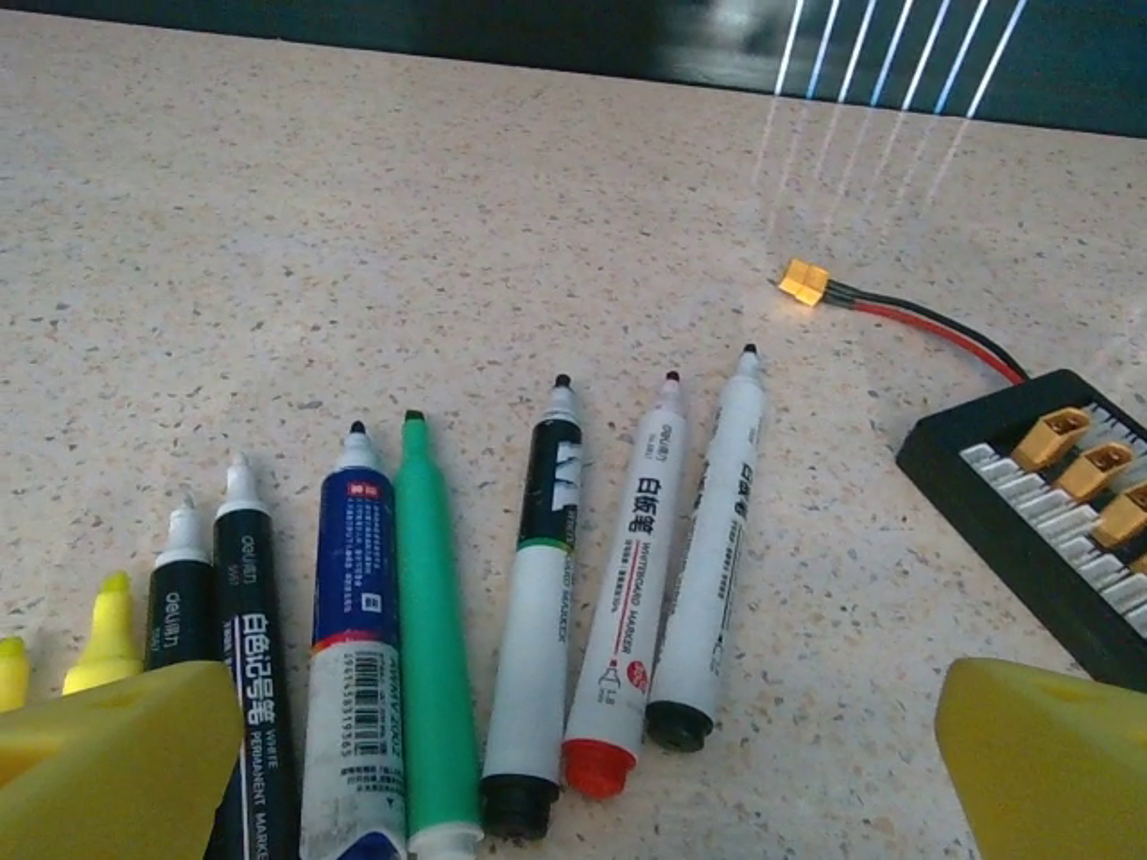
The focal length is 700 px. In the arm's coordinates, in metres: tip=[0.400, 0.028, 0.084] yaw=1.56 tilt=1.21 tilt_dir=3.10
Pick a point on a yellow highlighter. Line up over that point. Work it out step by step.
Yellow highlighter: pixel (110, 658)
Going straight down, the gripper lands at: (561, 834)
Gap right in the image ≈ -0.100 m
Gap up in the image ≈ 0.032 m
Image right, in the arm's axes = (cos(yaw), sin(yaw)) = (cos(1.56), sin(1.56)) = (0.011, 1.000)
Image up, in the arm's axes = (-sin(yaw), cos(yaw)) = (-1.000, 0.011)
Move = gap right · image right + gap up · image up = -0.100 · (0.011, 1.000) + 0.032 · (-1.000, 0.011) = (-0.033, -0.100) m
Target = tip + move = (0.400, 0.028) + (-0.033, -0.100) = (0.367, -0.072) m
Length of the move = √((-0.033)² + (-0.100)²) = 0.105 m
Lined up before moving (within 0.02 m)? 0.105 ≥ 0.02, so no
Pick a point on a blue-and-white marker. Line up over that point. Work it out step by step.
Blue-and-white marker: pixel (352, 774)
Going straight down, the gripper lands at: (561, 834)
Gap right in the image ≈ -0.041 m
Gap up in the image ≈ 0.008 m
Image right, in the arm's axes = (cos(yaw), sin(yaw)) = (cos(1.56), sin(1.56)) = (0.011, 1.000)
Image up, in the arm's axes = (-sin(yaw), cos(yaw)) = (-1.000, 0.011)
Move = gap right · image right + gap up · image up = -0.041 · (0.011, 1.000) + 0.008 · (-1.000, 0.011) = (-0.008, -0.041) m
Target = tip + move = (0.400, 0.028) + (-0.008, -0.041) = (0.392, -0.013) m
Length of the move = √((-0.008)² + (-0.041)²) = 0.042 m
Lined up before moving (within 0.02 m)? 0.042 ≥ 0.02, so no
